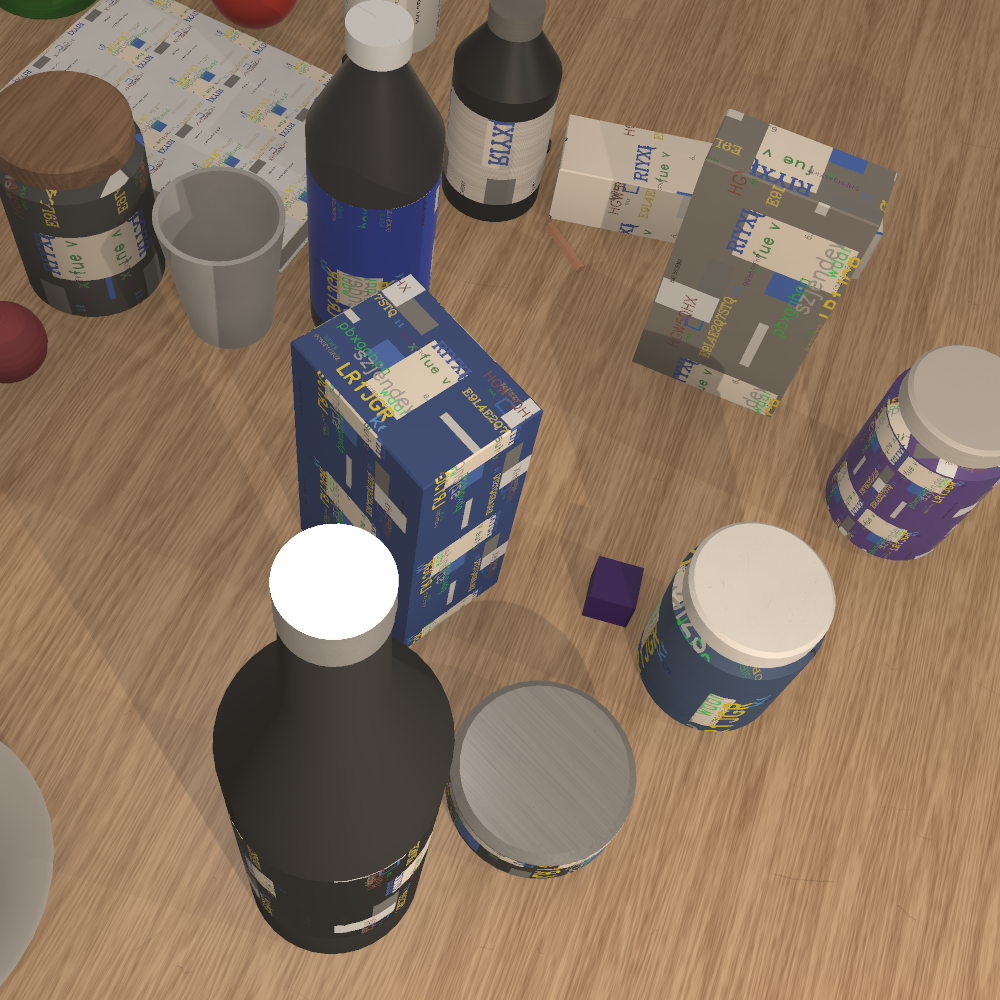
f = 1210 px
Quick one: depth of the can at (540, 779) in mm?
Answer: 538
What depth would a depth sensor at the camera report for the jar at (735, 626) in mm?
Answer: 516
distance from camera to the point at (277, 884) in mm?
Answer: 420
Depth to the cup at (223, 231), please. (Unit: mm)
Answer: 658
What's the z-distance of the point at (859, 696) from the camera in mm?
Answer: 615
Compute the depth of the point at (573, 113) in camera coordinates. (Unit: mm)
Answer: 794
